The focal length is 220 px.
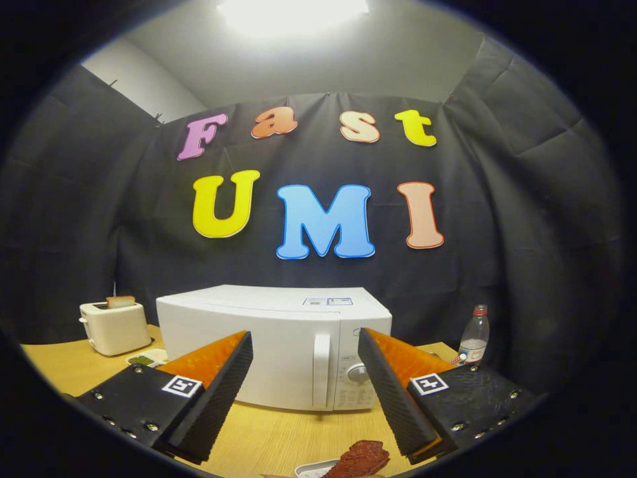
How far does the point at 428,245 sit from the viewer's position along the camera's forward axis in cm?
71.2

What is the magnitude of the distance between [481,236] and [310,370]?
829mm

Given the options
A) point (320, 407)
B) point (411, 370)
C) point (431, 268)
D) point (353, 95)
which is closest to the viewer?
point (411, 370)

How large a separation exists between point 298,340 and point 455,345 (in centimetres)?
71.3

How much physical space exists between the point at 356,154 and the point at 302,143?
0.753 feet

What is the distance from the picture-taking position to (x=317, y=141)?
837 millimetres

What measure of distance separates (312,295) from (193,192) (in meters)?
0.750

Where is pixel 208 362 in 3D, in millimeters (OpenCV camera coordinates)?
(-58, 76, 88)

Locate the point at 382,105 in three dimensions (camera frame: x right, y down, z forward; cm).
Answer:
(34.6, -81.2, 90.6)

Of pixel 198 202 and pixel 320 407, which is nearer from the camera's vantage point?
pixel 320 407

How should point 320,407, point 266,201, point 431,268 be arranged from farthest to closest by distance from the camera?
point 266,201, point 431,268, point 320,407

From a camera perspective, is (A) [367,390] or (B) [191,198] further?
(B) [191,198]

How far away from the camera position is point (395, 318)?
2.155 ft

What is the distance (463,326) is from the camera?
626 mm

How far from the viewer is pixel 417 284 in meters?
0.680

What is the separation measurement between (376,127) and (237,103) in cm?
79.9

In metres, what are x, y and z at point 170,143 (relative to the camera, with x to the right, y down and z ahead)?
(-0.817, -0.633, 0.895)

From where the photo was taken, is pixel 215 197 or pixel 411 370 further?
pixel 215 197

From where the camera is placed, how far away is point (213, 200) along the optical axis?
2.618 ft

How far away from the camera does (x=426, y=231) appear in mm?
725

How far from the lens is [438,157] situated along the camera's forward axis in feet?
2.630

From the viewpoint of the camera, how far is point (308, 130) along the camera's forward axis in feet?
2.808

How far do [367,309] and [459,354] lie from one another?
261mm
